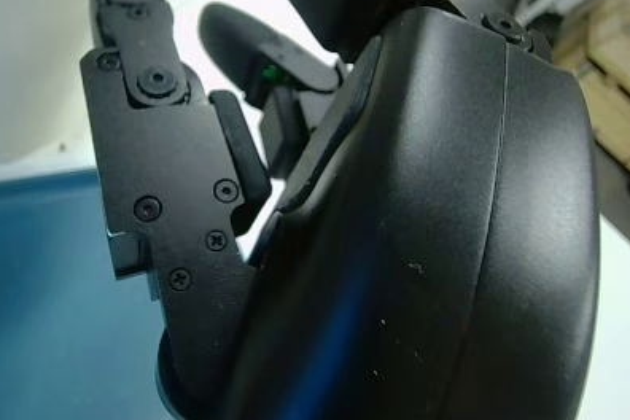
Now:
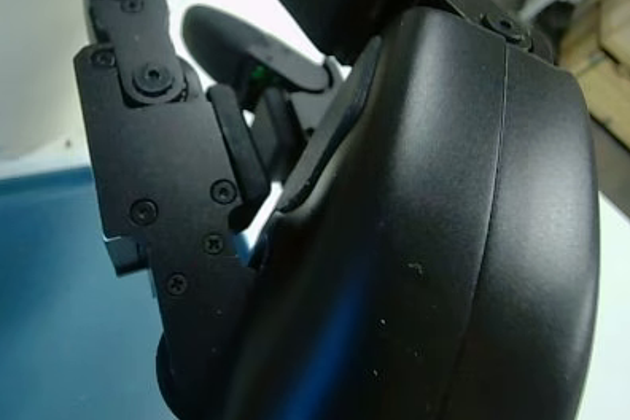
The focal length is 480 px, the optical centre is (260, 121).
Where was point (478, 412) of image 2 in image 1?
on the gripper
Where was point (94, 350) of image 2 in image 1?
[87, 354]
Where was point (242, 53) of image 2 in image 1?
moved
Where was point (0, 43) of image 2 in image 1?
out of view
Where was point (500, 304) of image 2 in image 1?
on the gripper
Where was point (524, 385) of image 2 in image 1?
on the gripper
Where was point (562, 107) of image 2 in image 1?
on the gripper
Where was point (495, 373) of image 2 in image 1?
on the gripper
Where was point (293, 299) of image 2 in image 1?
on the gripper
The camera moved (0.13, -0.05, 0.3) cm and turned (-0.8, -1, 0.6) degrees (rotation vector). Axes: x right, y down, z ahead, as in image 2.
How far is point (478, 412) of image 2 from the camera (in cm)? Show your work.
In image 1: it moves with the camera, so can't triangulate
Depth: about 5.0 cm
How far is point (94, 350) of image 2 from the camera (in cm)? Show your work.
In image 1: (87, 354)
Lens distortion: small
With the camera's turn undone = (87, 354) rotated by (0.8, 1, -0.6) degrees = (100, 346)
Shift in x = 100 - 94 = 6 px, too small to triangulate
Depth: about 20.5 cm
